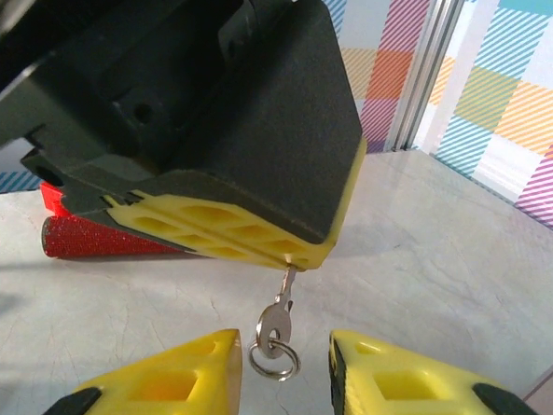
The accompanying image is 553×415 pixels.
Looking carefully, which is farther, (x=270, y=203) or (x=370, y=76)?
(x=370, y=76)

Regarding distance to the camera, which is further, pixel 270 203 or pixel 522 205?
pixel 522 205

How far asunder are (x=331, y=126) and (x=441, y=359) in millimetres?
300

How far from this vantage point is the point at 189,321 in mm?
307

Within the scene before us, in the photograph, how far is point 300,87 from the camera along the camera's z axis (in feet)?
0.241

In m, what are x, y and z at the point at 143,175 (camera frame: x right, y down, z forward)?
(-0.021, -0.005, 0.058)

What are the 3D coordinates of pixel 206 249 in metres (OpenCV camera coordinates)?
(-0.018, 0.011, 0.096)

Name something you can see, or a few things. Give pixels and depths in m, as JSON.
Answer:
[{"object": "red strip", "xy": [98, 237], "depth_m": 0.342}, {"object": "small grey key", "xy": [283, 308], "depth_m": 0.100}]

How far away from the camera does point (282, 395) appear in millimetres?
264

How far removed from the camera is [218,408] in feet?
0.216

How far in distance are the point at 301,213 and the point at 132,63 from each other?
0.038 m

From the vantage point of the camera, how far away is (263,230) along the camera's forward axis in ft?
0.247

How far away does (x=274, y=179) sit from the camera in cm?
6.5

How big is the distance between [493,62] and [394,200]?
0.294 metres

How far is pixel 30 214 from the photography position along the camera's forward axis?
394 millimetres

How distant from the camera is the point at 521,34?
54.4 centimetres

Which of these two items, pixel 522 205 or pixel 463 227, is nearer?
pixel 463 227
